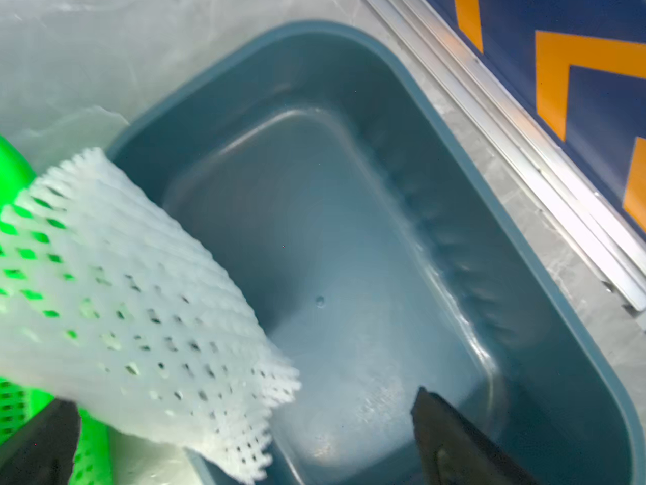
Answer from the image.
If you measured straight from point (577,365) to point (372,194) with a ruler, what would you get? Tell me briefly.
Approximately 115mm.
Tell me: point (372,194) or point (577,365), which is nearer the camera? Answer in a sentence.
Point (577,365) is closer.
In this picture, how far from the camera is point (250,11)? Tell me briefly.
Close to 217mm.
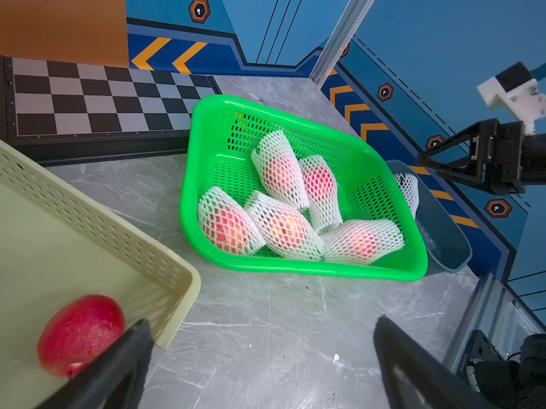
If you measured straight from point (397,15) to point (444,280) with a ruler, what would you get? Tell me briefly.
Approximately 630mm.
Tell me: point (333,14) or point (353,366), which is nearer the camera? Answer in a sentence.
Point (353,366) is closer.
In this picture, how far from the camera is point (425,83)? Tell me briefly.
Close to 602mm.
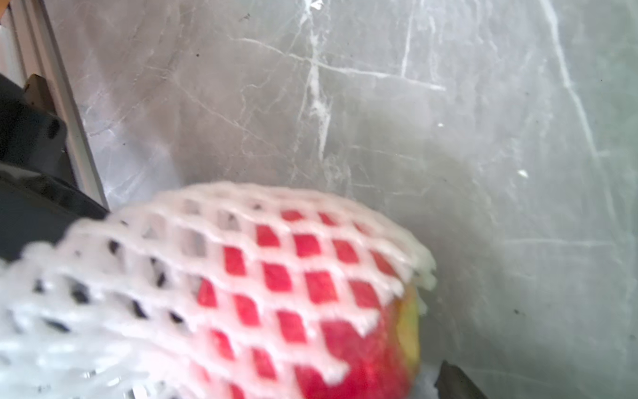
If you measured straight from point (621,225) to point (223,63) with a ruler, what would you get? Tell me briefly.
Approximately 214mm.
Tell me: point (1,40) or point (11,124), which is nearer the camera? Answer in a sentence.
Point (11,124) is closer.
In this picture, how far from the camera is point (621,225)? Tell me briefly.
Close to 98mm.
